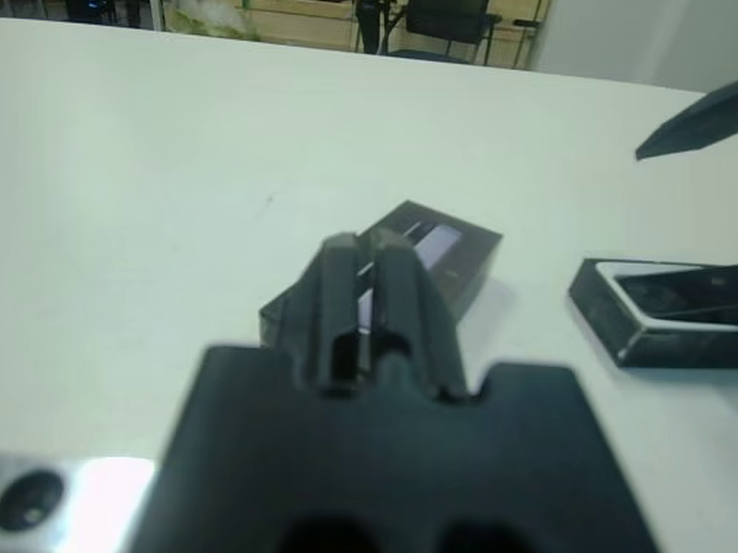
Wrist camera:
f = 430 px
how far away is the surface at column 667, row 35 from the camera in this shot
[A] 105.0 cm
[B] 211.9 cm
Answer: B
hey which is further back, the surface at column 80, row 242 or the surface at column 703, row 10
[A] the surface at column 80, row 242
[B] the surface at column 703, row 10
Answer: B
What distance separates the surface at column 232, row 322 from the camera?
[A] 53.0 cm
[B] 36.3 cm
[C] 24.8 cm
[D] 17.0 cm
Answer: D
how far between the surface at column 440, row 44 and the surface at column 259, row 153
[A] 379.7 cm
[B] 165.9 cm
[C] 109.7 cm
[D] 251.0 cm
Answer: D
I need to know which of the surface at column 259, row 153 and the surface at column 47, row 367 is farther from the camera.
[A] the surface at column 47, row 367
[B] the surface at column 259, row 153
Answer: B
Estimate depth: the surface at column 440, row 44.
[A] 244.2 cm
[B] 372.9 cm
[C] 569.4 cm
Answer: A
